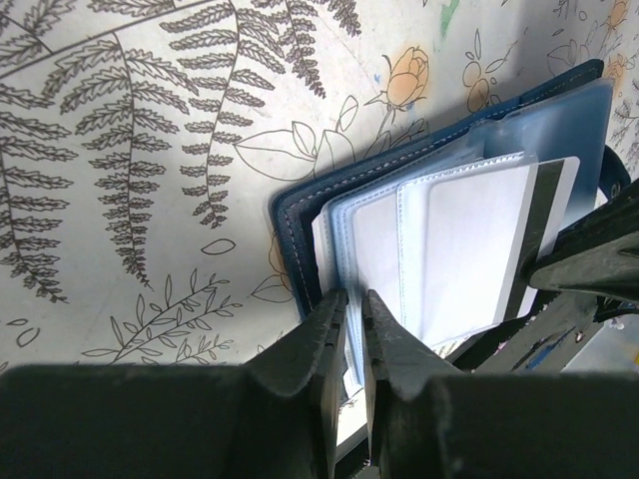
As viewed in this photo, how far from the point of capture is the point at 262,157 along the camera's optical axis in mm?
115

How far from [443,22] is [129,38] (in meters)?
0.09

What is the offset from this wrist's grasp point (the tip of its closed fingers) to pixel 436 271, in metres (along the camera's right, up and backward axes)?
(0.033, 0.008, -0.009)

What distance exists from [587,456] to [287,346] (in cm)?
7.0

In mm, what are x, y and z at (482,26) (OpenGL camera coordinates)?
(56, 73, -142)

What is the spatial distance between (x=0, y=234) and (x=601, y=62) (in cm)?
22.8

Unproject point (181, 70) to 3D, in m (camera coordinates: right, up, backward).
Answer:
(-0.029, 0.036, -0.095)

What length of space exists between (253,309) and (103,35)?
8.1cm

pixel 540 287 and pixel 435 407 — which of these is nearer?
pixel 435 407

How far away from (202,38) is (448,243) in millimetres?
102

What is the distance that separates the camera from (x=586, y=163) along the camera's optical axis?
166mm

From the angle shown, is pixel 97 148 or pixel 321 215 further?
pixel 321 215

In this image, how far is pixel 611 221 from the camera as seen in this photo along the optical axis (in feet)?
0.49

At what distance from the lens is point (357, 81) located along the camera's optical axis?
0.12m

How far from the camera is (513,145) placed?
0.493 ft

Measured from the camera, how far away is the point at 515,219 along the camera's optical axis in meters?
0.15

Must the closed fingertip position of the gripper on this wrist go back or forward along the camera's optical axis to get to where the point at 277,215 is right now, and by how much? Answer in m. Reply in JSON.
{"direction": "back", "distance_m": 0.027}

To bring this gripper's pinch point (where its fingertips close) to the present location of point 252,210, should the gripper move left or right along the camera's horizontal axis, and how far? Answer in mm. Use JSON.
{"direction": "left", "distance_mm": 29}

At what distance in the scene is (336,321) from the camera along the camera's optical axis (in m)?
0.12

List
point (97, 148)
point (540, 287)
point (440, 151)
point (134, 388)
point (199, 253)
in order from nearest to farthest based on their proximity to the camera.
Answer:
point (134, 388) < point (97, 148) < point (199, 253) < point (440, 151) < point (540, 287)

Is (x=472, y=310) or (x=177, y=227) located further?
(x=472, y=310)

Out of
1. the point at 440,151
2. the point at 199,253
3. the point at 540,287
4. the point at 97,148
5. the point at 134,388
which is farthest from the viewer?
the point at 540,287

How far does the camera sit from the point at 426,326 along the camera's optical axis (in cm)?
17.6

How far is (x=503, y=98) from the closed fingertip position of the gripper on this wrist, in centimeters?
10.0

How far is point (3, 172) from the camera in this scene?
85 millimetres

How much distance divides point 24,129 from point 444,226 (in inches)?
4.62

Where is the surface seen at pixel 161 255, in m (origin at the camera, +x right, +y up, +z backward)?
(-0.039, -0.004, -0.110)
